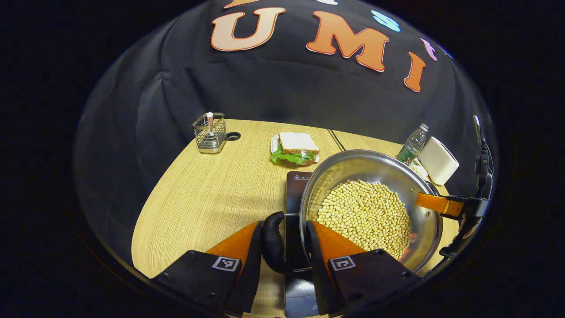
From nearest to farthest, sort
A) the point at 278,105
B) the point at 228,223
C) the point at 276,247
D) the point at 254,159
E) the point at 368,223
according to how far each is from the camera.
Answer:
the point at 276,247 < the point at 368,223 < the point at 228,223 < the point at 254,159 < the point at 278,105

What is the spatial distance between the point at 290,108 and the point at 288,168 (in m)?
0.350

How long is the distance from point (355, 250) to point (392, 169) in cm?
23.0

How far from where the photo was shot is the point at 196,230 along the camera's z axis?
0.206 metres

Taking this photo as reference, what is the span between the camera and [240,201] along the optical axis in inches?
11.06

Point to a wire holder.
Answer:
(209, 132)

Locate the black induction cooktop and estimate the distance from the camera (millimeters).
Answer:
(295, 185), 271 millimeters

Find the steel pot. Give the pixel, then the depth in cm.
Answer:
(352,170), 23.3 cm

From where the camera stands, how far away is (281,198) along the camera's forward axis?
299mm

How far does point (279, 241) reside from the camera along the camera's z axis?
0.109 metres

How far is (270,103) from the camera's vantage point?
1.879 feet

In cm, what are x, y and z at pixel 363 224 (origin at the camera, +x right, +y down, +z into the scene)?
(12.2, 11.2, 16.7)

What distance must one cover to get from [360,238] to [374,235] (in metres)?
0.028

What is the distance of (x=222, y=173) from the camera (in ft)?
1.111

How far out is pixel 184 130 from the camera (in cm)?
56.8

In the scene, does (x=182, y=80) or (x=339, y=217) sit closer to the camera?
(x=339, y=217)

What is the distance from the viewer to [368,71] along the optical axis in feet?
1.291

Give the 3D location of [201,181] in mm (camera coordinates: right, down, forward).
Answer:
(-200, 63, 307)

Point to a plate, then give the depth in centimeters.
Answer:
(274, 144), 44.1 centimeters

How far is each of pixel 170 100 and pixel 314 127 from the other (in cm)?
69.7

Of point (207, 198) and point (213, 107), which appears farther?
point (213, 107)
